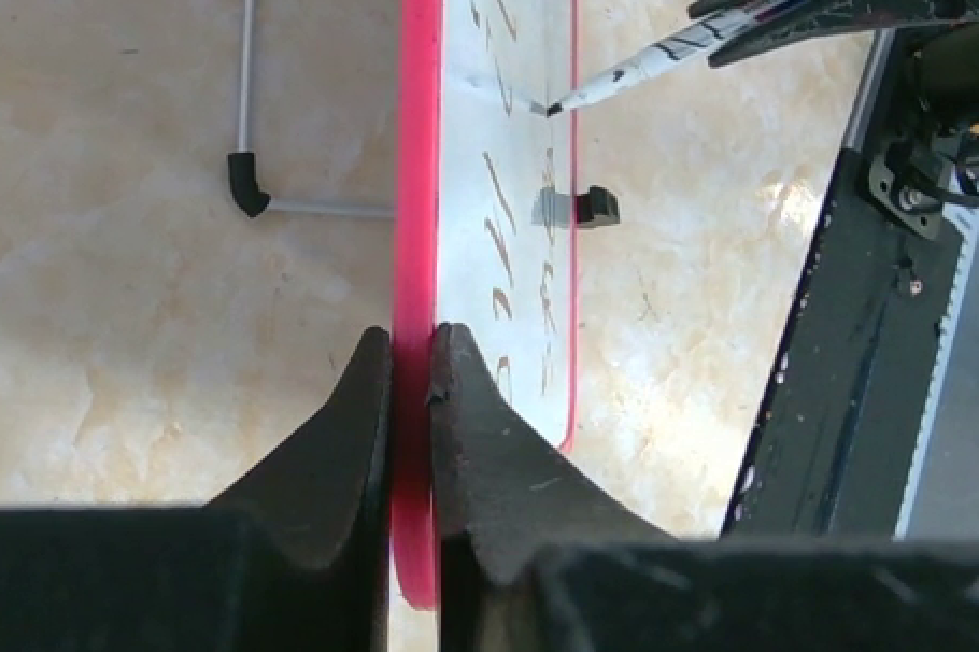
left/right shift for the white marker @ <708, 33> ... Right: 9.1 cm
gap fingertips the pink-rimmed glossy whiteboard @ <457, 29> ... 5.4 cm
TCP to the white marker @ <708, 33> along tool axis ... 15.2 cm
